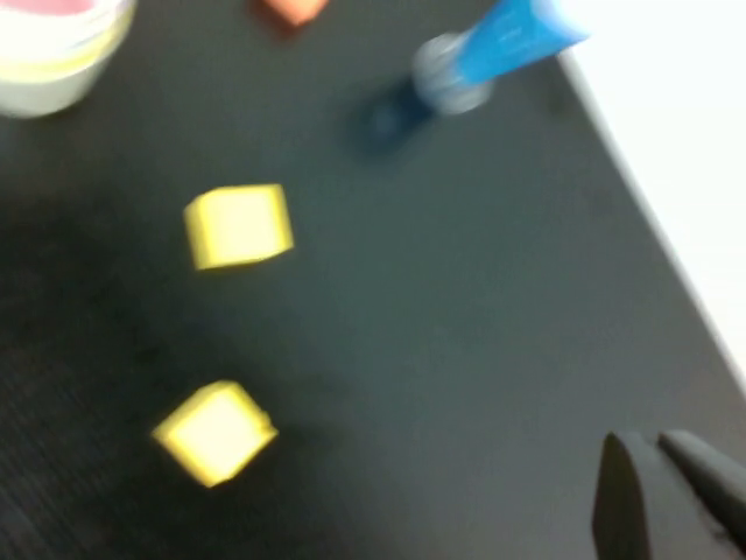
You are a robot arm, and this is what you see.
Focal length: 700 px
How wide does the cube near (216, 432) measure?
The cube near (216, 432): about 2.0 inches.

